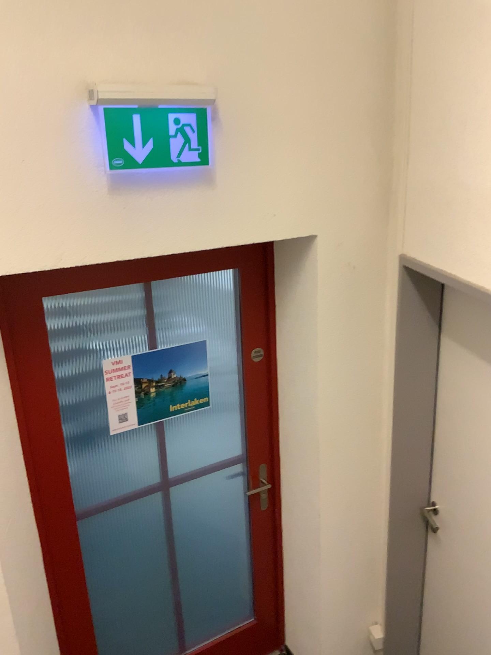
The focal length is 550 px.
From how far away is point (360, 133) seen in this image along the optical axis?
1873 millimetres

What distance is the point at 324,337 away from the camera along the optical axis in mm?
2004

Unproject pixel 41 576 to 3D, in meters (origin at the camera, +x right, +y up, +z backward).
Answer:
(-0.71, -0.89, -1.91)

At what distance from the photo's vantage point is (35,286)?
1.76 metres

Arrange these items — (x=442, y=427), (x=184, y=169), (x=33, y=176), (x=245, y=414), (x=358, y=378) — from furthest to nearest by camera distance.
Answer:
(x=245, y=414)
(x=358, y=378)
(x=442, y=427)
(x=184, y=169)
(x=33, y=176)

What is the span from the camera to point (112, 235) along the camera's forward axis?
152 centimetres

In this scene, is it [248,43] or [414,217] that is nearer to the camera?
[248,43]

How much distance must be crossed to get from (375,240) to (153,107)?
3.14ft

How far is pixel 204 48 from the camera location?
5.04 feet

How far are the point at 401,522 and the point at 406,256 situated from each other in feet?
3.74

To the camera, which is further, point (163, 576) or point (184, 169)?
point (163, 576)

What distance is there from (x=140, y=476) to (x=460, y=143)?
1.63 meters

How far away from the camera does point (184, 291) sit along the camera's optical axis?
10.4 feet

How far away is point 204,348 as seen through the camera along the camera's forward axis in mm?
2289

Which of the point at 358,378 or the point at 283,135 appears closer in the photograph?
the point at 283,135

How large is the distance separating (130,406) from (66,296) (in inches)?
19.1

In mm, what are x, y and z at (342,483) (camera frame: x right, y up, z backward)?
(399, -663, -2221)

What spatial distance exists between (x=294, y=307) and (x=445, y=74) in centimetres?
94

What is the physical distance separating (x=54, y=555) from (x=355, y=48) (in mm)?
2051

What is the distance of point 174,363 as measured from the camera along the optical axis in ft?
6.86

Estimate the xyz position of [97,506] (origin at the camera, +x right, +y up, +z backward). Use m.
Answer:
(-0.56, -0.71, -2.08)

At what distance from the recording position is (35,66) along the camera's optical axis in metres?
1.34

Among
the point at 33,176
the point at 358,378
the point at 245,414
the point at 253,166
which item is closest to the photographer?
the point at 33,176
